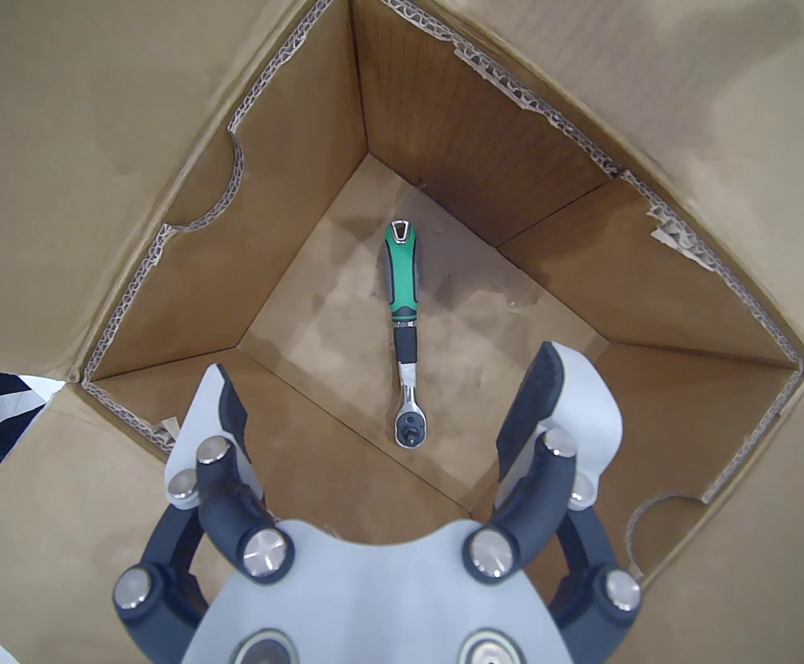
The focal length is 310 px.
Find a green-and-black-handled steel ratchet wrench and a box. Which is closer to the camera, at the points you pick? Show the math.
Green-and-black-handled steel ratchet wrench: pixel (400, 236), depth ≈ 26.2 cm
Box: pixel (367, 114), depth ≈ 22.0 cm
Depths: 22.0 < 26.2
Closer: box
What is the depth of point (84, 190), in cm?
11.2
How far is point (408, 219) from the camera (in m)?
0.281
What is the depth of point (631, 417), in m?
0.215
